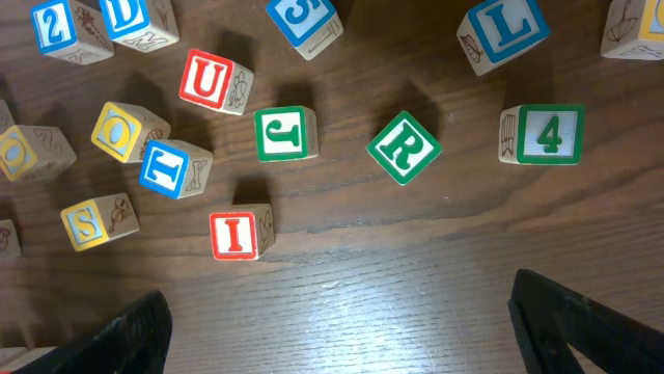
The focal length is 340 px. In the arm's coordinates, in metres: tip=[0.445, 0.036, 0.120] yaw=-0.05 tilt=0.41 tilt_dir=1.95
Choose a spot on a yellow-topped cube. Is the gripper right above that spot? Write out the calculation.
Yellow-topped cube: pixel (128, 126)
Where the gripper would land: (364, 228)
Error right in the picture ~ -0.145 m
Error up in the picture ~ 0.065 m
Picture right, in the arm's axes = (cos(yaw), sin(yaw)) = (cos(-0.05), sin(-0.05)) = (0.999, -0.050)
Picture up, in the arm's axes = (-sin(yaw), cos(yaw)) = (0.050, 0.999)
Move = error right * picture right + error up * picture up = -0.145 * (0.999, -0.050) + 0.065 * (0.050, 0.999) = (-0.142, 0.072) m
Goal = tip + move = (0.445, 0.036) + (-0.142, 0.072) = (0.303, 0.108) m
Distance to move = sqrt((-0.142)**2 + 0.072**2) = 0.159 m
Lined up (within 0.02 m)? 0.159 >= 0.02, so no
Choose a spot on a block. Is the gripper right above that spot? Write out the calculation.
Block: pixel (286, 131)
Where the gripper would land: (364, 228)
Error right in the picture ~ -0.042 m
Error up in the picture ~ 0.060 m
Picture right, in the arm's axes = (cos(yaw), sin(yaw)) = (cos(-0.05), sin(-0.05)) = (0.999, -0.050)
Picture up, in the arm's axes = (-sin(yaw), cos(yaw)) = (0.050, 0.999)
Move = error right * picture right + error up * picture up = -0.042 * (0.999, -0.050) + 0.060 * (0.050, 0.999) = (-0.039, 0.062) m
Goal = tip + move = (0.445, 0.036) + (-0.039, 0.062) = (0.406, 0.098) m
Distance to move = sqrt((-0.039)**2 + 0.062**2) = 0.073 m
Lined up (within 0.02 m)? 0.073 >= 0.02, so no
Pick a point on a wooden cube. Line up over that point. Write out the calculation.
Wooden cube: pixel (100, 219)
Where the gripper would land: (364, 228)
Error right in the picture ~ -0.172 m
Error up in the picture ~ 0.004 m
Picture right, in the arm's axes = (cos(yaw), sin(yaw)) = (cos(-0.05), sin(-0.05)) = (0.999, -0.050)
Picture up, in the arm's axes = (-sin(yaw), cos(yaw)) = (0.050, 0.999)
Move = error right * picture right + error up * picture up = -0.172 * (0.999, -0.050) + 0.004 * (0.050, 0.999) = (-0.172, 0.013) m
Goal = tip + move = (0.445, 0.036) + (-0.172, 0.013) = (0.273, 0.049) m
Distance to move = sqrt((-0.172)**2 + 0.013**2) = 0.172 m
Already lined up (within 0.02 m)? 0.172 >= 0.02, so no
